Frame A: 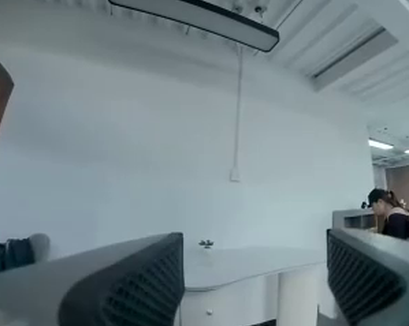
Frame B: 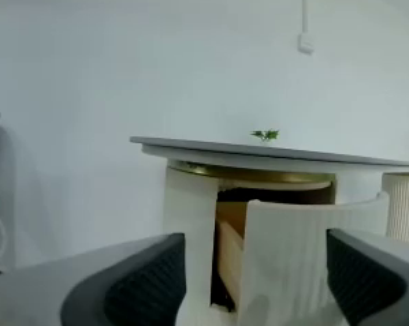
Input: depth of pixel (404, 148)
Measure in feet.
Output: approximately 3.1 ft
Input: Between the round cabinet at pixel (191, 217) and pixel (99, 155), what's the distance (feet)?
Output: approximately 1.9 ft
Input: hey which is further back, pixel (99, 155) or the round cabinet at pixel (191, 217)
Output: pixel (99, 155)
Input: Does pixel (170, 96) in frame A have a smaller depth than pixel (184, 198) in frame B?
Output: nope
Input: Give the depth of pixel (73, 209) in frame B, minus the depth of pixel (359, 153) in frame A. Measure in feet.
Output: -4.6 ft
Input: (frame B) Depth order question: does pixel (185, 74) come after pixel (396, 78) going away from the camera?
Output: nope
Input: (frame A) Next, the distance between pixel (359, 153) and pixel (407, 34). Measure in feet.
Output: approximately 5.3 ft
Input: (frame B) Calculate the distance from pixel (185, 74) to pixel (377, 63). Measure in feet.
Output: approximately 3.9 ft
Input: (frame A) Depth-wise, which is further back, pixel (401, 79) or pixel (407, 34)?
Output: pixel (401, 79)
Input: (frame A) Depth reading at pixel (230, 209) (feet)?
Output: approximately 5.3 ft
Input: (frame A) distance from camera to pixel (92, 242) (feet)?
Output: approximately 4.4 ft
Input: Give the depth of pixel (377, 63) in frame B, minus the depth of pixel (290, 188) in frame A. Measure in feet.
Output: -2.9 ft
